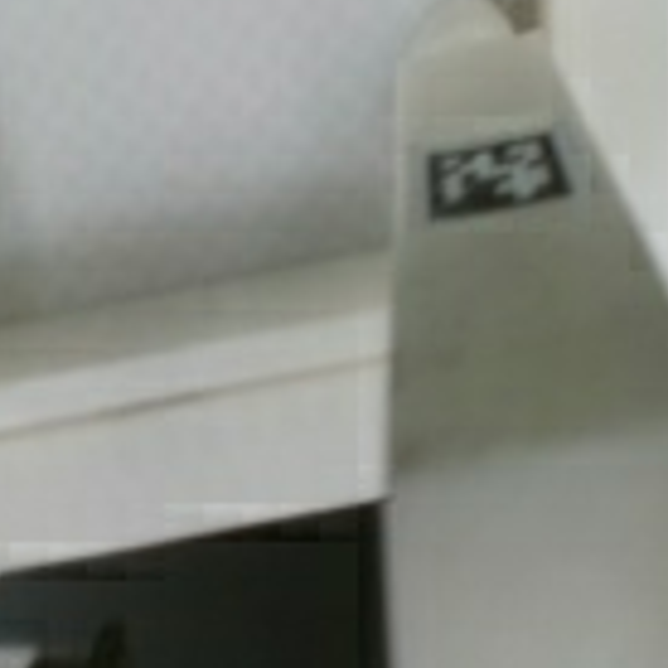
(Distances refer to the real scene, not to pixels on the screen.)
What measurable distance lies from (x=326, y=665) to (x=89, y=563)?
74 mm

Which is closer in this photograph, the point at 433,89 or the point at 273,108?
the point at 433,89

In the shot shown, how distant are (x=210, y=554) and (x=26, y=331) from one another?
0.06 metres

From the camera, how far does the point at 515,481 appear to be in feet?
0.21

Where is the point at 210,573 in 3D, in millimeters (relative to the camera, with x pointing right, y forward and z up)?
(-37, 238, -41)

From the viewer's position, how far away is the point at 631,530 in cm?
6.5

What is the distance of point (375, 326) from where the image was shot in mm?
183

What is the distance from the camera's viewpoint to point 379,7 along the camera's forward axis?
0.631ft

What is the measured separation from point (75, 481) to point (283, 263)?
0.06m

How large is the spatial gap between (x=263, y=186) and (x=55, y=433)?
0.203 ft

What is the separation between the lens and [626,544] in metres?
0.07

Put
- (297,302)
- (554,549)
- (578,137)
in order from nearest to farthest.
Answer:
1. (554,549)
2. (578,137)
3. (297,302)

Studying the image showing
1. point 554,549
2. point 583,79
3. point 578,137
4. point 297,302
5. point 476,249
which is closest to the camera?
point 554,549

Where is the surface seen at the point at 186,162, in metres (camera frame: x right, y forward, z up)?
(-0.039, 0.205, 0.026)

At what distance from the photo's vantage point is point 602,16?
6.43 inches

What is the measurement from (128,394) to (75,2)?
0.06 meters

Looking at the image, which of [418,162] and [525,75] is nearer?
[418,162]

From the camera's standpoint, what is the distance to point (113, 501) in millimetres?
199

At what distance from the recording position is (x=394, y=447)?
0.230ft

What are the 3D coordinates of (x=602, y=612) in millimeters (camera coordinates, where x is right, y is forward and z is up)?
(24, 67, -14)

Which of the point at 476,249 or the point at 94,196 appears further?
the point at 94,196

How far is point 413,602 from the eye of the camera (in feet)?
0.23
